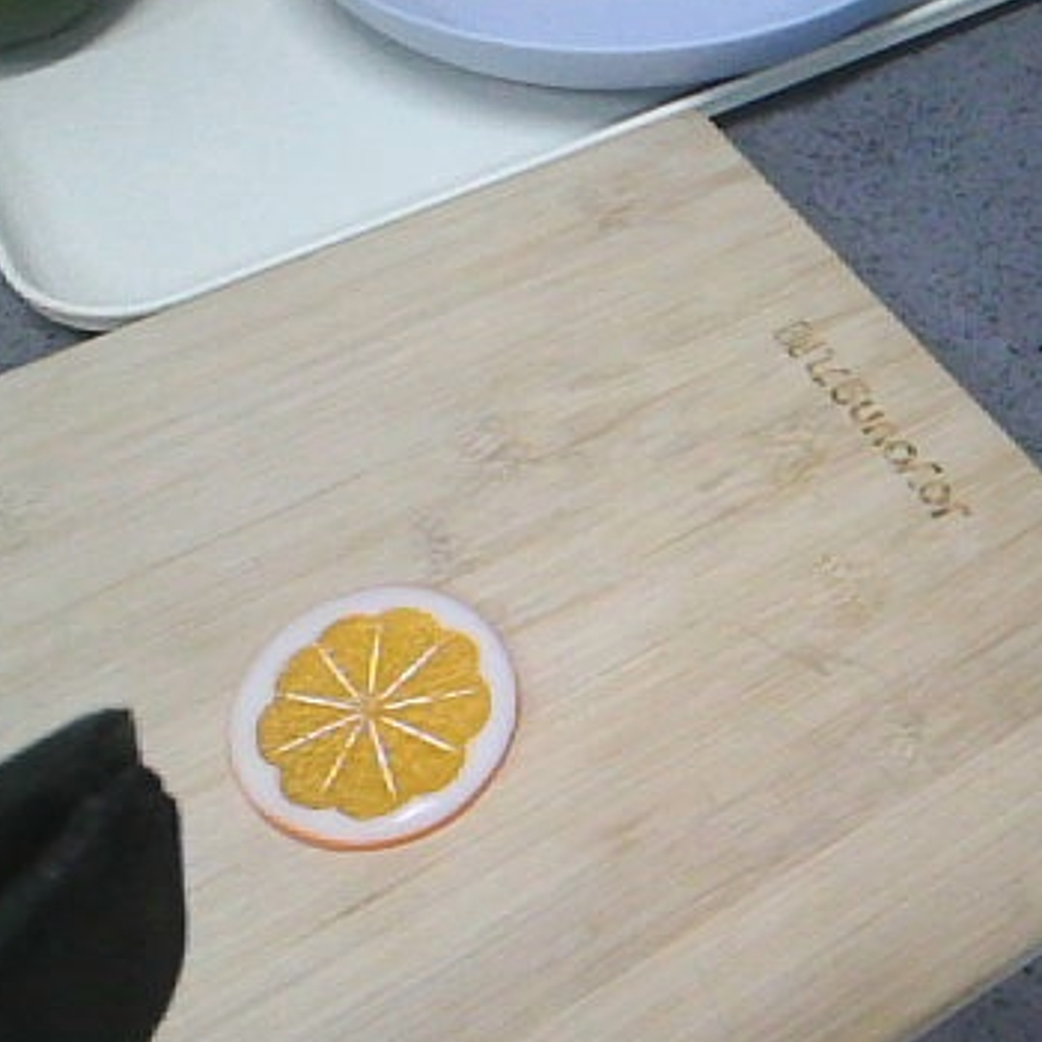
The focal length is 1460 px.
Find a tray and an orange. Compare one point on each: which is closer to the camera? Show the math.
Tray: at (230, 129), depth ~ 43.2 cm
Orange: at (370, 727), depth ~ 29.7 cm
Compare the depths: 29.7 < 43.2
Closer: orange
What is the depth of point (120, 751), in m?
0.093
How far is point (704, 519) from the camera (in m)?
0.333
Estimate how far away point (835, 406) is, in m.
0.352
